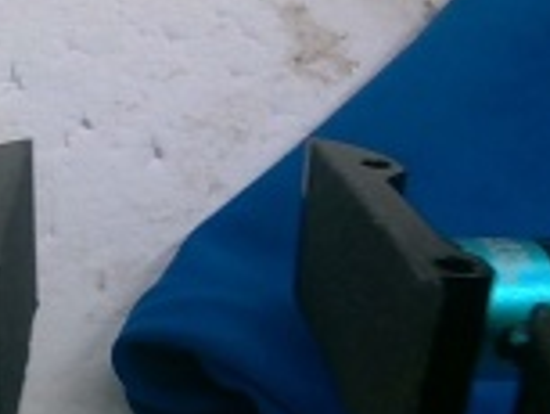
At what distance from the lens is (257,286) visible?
113mm

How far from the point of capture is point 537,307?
0.081 meters

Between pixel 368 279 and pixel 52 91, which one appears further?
pixel 52 91

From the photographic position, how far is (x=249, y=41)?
0.530ft

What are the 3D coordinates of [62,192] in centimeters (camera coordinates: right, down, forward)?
(-3.7, -0.2, 13.1)

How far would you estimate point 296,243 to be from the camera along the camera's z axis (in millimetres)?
115

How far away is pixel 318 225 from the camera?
0.341 feet

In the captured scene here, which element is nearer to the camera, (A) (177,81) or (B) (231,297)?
(B) (231,297)

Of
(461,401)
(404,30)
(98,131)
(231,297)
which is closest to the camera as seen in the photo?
(461,401)

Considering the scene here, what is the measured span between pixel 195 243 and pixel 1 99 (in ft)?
0.161

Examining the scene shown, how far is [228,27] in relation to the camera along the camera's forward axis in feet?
0.532

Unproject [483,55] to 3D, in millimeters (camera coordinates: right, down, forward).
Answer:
(39, -29, 162)

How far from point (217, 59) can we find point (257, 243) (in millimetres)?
52

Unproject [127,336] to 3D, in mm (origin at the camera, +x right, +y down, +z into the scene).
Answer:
(-20, 17, 104)

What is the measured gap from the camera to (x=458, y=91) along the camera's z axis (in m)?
0.154

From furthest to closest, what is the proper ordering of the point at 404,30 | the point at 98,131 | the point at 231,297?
the point at 404,30, the point at 98,131, the point at 231,297

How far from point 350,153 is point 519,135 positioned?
5.7cm

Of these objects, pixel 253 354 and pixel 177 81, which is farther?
pixel 177 81

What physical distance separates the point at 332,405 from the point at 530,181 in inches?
2.52

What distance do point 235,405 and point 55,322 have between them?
0.114ft

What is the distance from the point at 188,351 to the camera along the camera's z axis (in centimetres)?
10.0

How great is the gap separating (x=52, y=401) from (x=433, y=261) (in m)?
0.062

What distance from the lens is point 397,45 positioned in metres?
0.172
